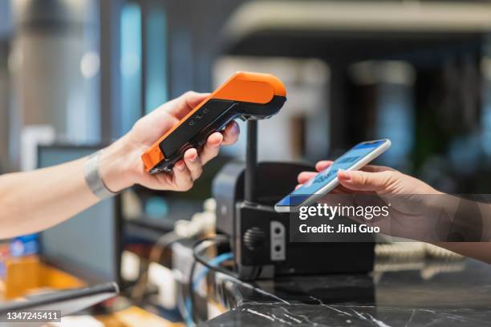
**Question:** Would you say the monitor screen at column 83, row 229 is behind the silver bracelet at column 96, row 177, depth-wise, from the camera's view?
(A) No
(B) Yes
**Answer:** (B) Yes

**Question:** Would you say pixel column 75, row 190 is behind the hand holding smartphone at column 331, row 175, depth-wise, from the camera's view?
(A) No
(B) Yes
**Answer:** (B) Yes

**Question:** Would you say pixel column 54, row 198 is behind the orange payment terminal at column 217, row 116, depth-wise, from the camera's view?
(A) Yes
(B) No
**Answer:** (A) Yes

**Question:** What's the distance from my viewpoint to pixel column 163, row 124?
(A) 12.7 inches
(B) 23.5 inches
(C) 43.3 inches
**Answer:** (C) 43.3 inches

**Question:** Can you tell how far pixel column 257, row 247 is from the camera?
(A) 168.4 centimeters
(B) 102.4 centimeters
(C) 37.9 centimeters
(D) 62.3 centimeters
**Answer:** (B) 102.4 centimeters

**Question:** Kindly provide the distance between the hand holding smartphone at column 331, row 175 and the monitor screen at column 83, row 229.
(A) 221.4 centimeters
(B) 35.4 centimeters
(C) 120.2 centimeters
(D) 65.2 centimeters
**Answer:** (D) 65.2 centimeters

